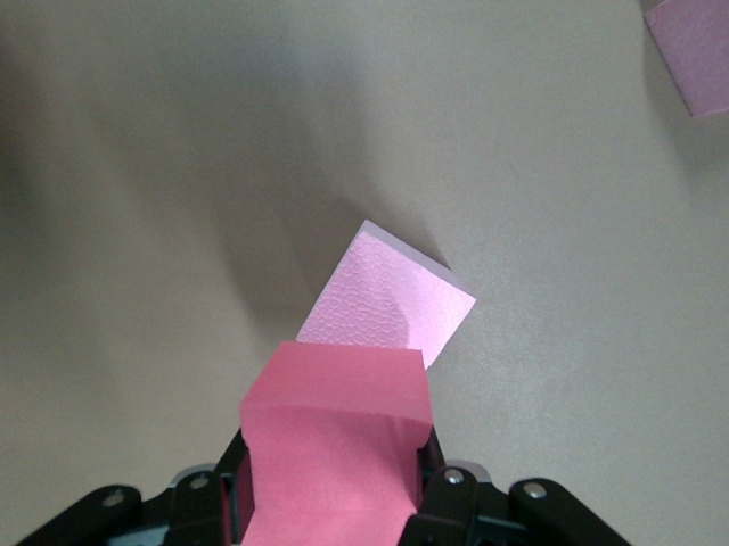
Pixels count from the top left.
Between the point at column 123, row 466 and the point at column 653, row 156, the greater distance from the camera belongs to the point at column 123, row 466.
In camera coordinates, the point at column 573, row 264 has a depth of 249 millimetres.
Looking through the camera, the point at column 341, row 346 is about 179 millimetres away.
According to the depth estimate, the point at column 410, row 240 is 250 millimetres from the camera.
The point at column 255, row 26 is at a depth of 230 millimetres.
